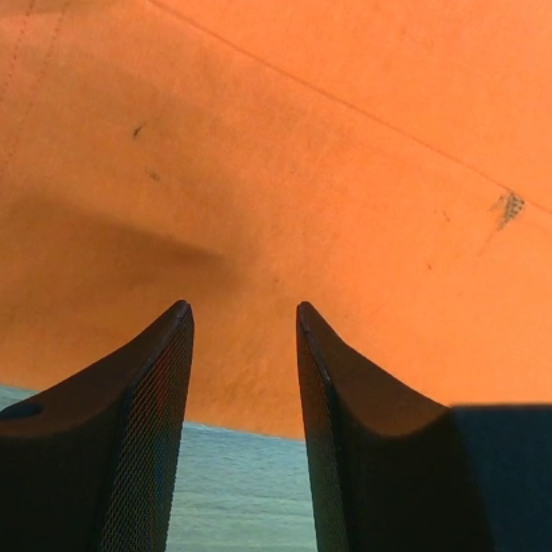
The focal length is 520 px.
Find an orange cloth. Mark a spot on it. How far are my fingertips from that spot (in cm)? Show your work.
Where the fingertips would meet: pixel (241, 313), depth: about 14.9 cm
Orange cloth: pixel (114, 164), depth: about 15.5 cm
Forward = object depth - fingertip depth = 15.5 - 14.9 = 0.6 cm
Right of the fingertips: about -3.8 cm
Down from the fingertips: about -4.3 cm
Total distance = sqrt(forward^2 + right^2 + down^2) = sqrt(0.6^2 + (-3.8)^2 + (-4.3)^2) = 5.8 cm
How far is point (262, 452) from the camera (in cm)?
19.9
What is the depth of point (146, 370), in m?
0.09
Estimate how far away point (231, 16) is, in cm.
15.4
